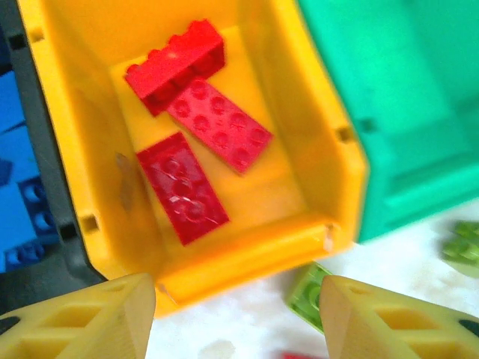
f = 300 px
To centre the green bin at column 404, row 112 in the photo, should the green bin at column 404, row 112 be slid left or right, as seen from the camera?
Answer:
Left
Is nudging the lime brick at column 305, row 295 to the right in the camera frame the way to close the gap between it and the gripper?
Answer:
No
Which way must the camera pan, right or left, for the orange-yellow bin at column 329, row 142 to arrive at the middle of the frame?
Answer:
Right
To push the orange-yellow bin at column 329, row 142 out of the shot without it ever being centred, should the camera turn right or left?
Answer:
Left
